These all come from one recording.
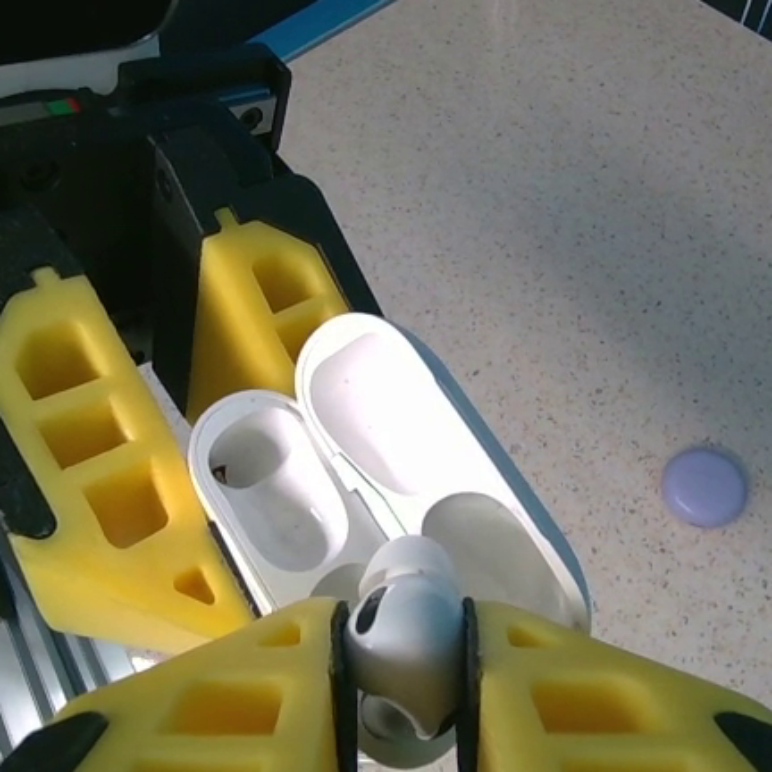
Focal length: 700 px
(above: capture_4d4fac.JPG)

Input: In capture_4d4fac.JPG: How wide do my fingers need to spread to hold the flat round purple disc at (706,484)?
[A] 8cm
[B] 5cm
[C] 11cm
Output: B
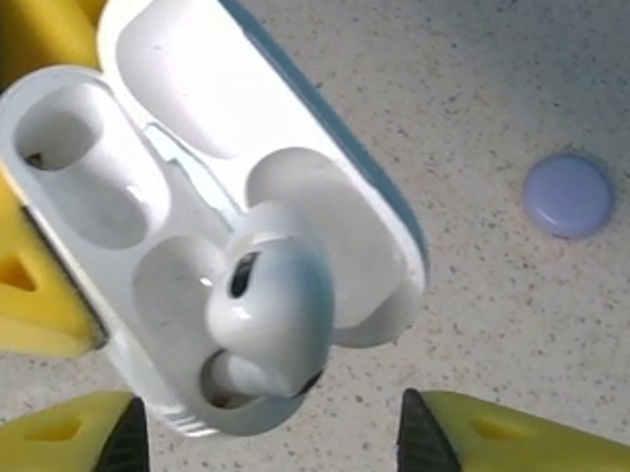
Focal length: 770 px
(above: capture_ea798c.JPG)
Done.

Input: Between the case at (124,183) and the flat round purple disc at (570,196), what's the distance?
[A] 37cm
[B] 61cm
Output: A
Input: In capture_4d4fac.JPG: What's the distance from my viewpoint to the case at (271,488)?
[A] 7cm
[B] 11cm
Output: B
